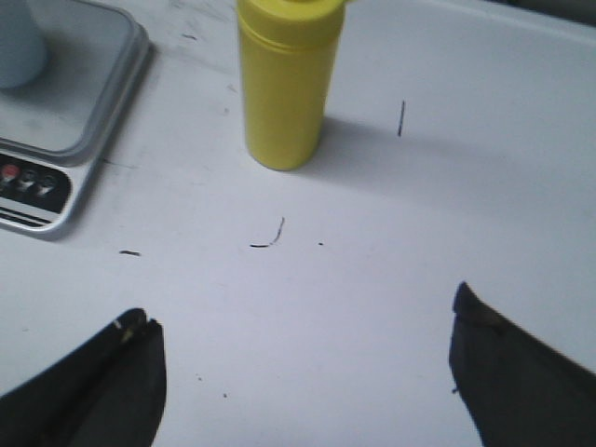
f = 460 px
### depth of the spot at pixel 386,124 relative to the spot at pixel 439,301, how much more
60 millimetres

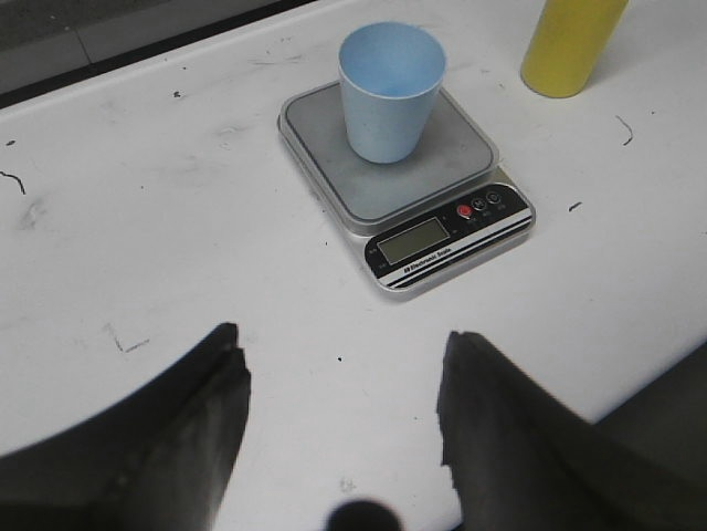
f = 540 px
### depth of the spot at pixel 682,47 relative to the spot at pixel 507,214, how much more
146 millimetres

